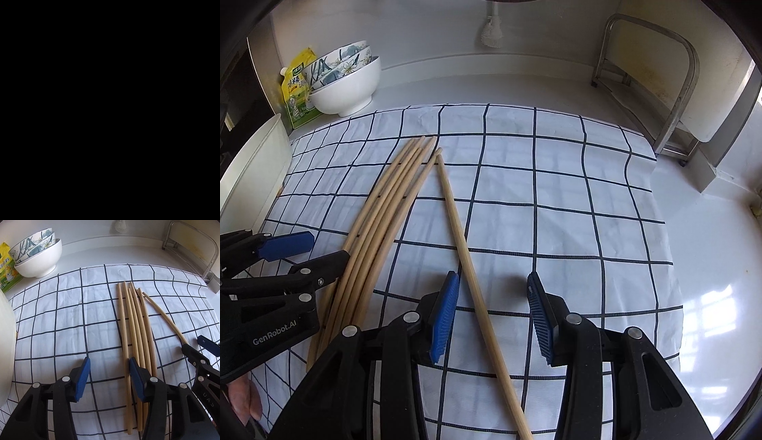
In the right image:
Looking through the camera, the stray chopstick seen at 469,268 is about 12.7 cm away.
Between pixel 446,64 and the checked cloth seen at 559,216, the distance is 33.7 cm.
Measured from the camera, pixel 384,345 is 5.7 cm away.
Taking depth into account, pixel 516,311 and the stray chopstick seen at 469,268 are 4.0 cm apart.
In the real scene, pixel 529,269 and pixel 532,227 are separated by 3.0 cm, point to point.
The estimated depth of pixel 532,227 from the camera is 14.4 cm.
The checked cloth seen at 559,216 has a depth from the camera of 14.8 cm.
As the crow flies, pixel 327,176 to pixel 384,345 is 21.5 cm.
